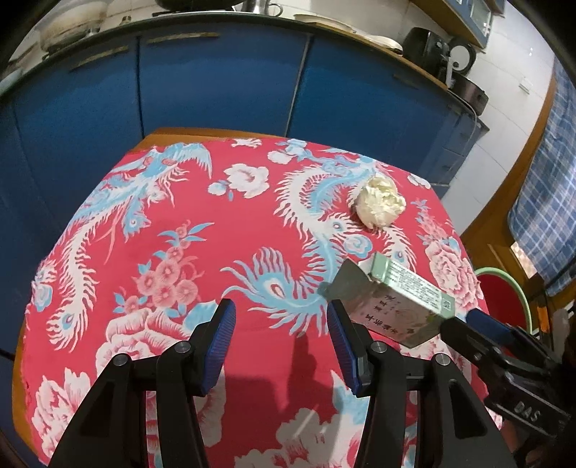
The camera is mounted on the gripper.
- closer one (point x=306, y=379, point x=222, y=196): point x=306, y=379
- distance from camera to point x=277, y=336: 16 centimetres
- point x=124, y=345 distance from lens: 13 centimetres
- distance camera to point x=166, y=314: 15 centimetres
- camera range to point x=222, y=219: 22 centimetres
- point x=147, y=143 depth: 30 centimetres
